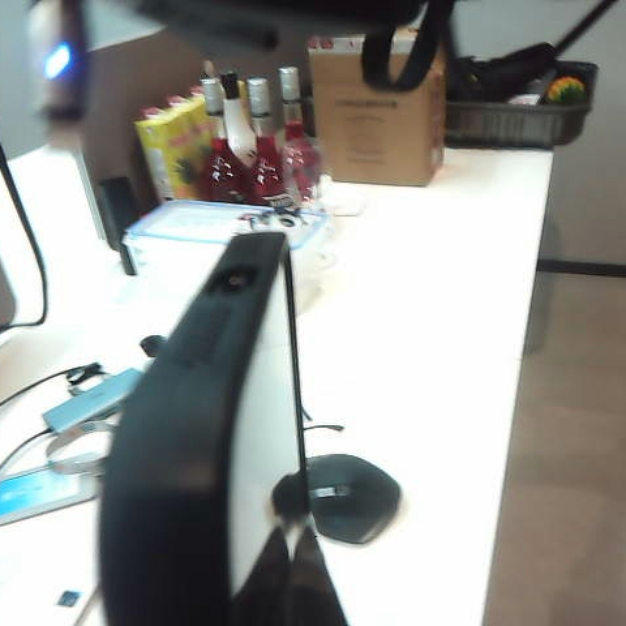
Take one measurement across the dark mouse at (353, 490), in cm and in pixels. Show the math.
Actual size ≈ 7.7 cm
Opposite edges: (353, 457), (353, 543)
Apparent size = 543 - 457 = 86 px
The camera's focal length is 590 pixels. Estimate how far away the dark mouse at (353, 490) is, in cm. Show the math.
Depth = focal length * actual size / apparent size = 590 * 7.7 / 86 = 52.8 cm
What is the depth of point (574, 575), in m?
1.29
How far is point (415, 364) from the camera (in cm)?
75.4
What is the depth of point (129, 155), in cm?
103.3
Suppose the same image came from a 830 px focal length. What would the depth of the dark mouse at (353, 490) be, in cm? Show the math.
Depth = focal length * actual size / apparent size = 830 * 7.7 / 86 = 74.3 cm
